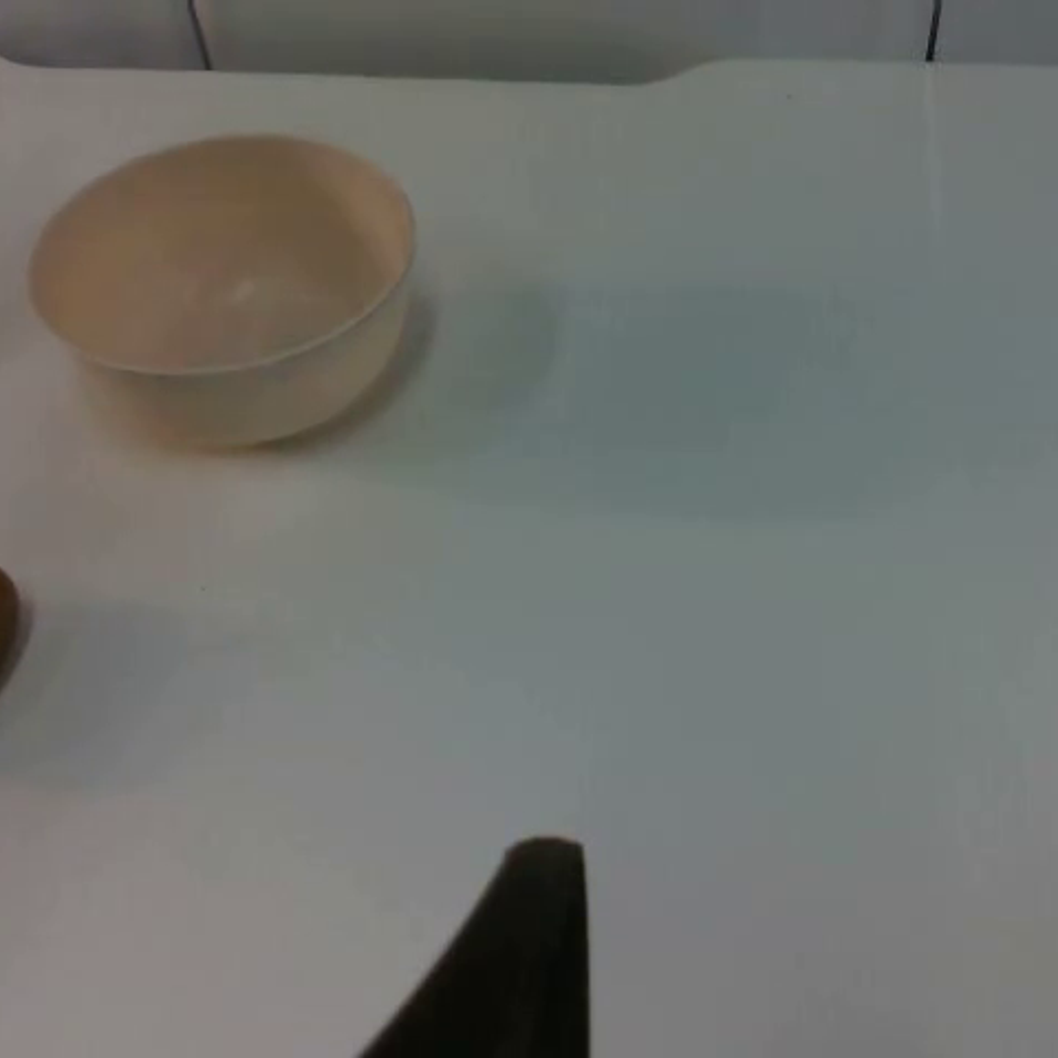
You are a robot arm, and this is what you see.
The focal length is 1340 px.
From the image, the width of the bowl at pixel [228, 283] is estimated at 14.2 centimeters.
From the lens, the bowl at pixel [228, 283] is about 58.9 centimeters away.
